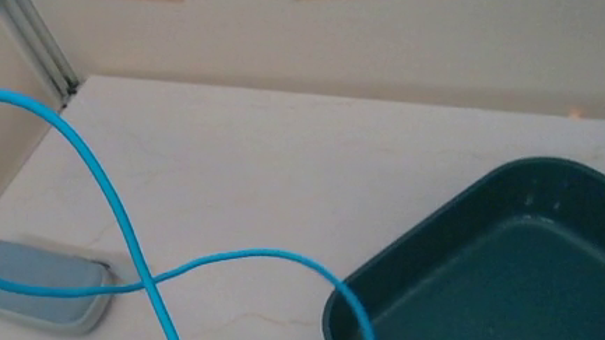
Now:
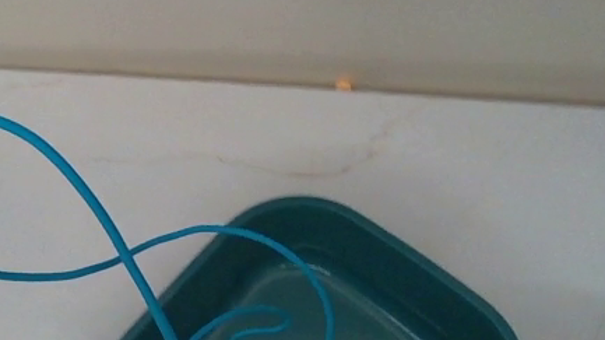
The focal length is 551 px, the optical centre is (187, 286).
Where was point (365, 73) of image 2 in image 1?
[593, 106]
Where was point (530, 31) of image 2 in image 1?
out of view
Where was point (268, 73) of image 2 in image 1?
[514, 105]
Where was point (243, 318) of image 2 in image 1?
[485, 249]
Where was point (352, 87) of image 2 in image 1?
[581, 116]
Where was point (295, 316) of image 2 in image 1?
[525, 251]
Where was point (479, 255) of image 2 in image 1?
out of view
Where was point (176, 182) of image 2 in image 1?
[438, 167]
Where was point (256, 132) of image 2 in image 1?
[502, 140]
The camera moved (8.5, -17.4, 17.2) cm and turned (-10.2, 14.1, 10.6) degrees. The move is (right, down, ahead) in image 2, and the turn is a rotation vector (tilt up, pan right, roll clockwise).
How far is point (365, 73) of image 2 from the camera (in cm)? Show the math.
Same point in image 1: (593, 106)
Lens distortion: too large to triangulate
Depth by eye ≈ 36.6 cm
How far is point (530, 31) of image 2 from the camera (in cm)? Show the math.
Same point in image 1: out of view, so can't triangulate
Depth by eye ≈ 30.6 cm
